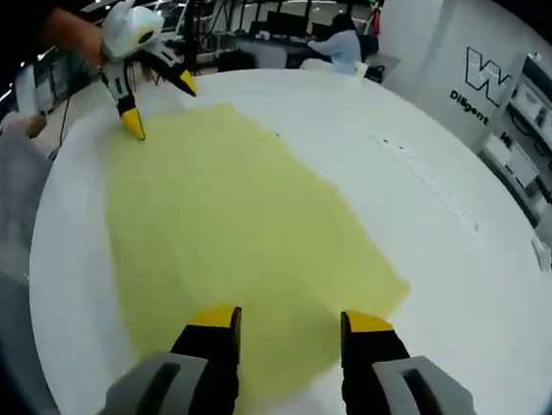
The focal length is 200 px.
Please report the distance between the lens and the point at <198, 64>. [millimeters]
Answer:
Approx. 3125mm.
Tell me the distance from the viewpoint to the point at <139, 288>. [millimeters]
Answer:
Approx. 122mm.
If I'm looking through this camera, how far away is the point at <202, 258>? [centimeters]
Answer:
Approx. 14.6cm.
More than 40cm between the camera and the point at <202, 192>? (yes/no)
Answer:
No.
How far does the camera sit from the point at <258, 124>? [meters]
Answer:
Approx. 0.279m.
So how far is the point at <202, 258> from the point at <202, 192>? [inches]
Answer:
Approx. 2.7in.
